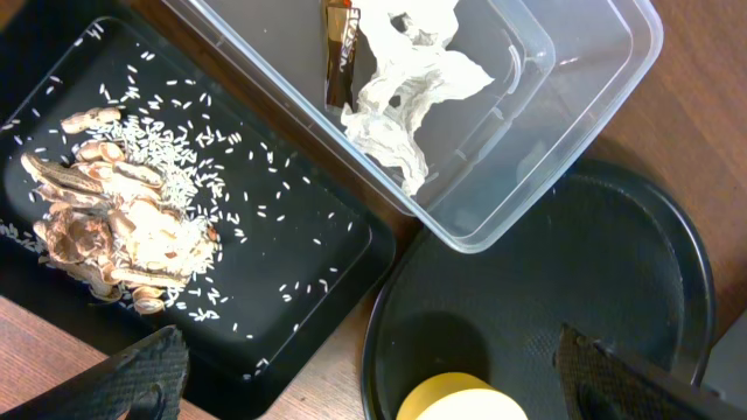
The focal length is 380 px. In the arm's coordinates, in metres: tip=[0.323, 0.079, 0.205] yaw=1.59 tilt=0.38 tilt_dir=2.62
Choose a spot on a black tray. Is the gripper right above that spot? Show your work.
Black tray: pixel (595, 266)
Where the gripper would land: (319, 218)
Gap right in the image ~ 0.267 m
Gap up in the image ~ -0.053 m
Image right, in the arm's axes = (cos(yaw), sin(yaw)) = (cos(1.59), sin(1.59)) = (-0.019, 1.000)
Image up, in the arm's axes = (-sin(yaw), cos(yaw)) = (-1.000, -0.019)
Move = gap right * image right + gap up * image up = 0.267 * (-0.019, 1.000) + (-0.053) * (-1.000, -0.019) = (0.048, 0.268) m
Target = tip + move = (0.323, 0.079) + (0.048, 0.268) = (0.371, 0.347) m
Distance to move = sqrt(0.048**2 + 0.268**2) = 0.272 m
Lined up (within 0.02 m)? 0.272 >= 0.02, so no
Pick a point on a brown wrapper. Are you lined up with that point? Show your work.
Brown wrapper: pixel (343, 54)
Where the gripper would land: (319, 218)
Gap right in the image ~ 0.013 m
Gap up in the image ~ 0.116 m
Image right, in the arm's axes = (cos(yaw), sin(yaw)) = (cos(1.59), sin(1.59)) = (-0.019, 1.000)
Image up, in the arm's axes = (-sin(yaw), cos(yaw)) = (-1.000, -0.019)
Move = gap right * image right + gap up * image up = 0.013 * (-0.019, 1.000) + 0.116 * (-1.000, -0.019) = (-0.116, 0.011) m
Target = tip + move = (0.323, 0.079) + (-0.116, 0.011) = (0.207, 0.090) m
Distance to move = sqrt((-0.116)**2 + 0.011**2) = 0.117 m
Lined up (within 0.02 m)? 0.117 >= 0.02, so no
